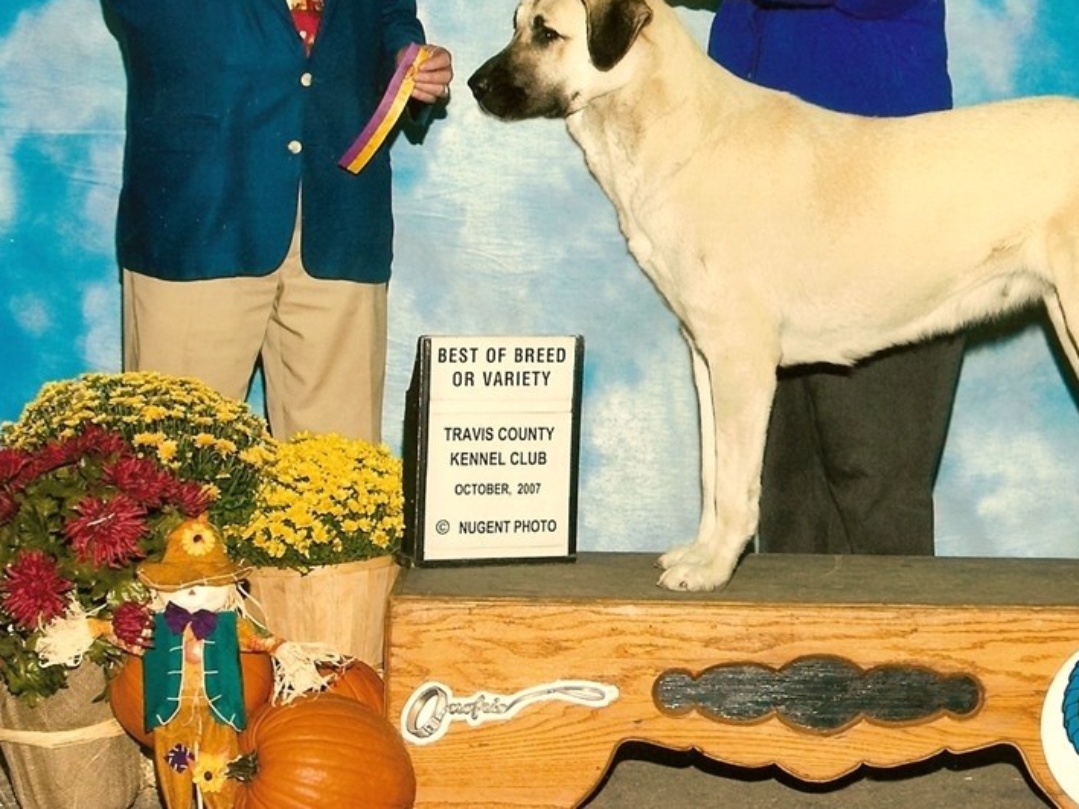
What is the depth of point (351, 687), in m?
3.84
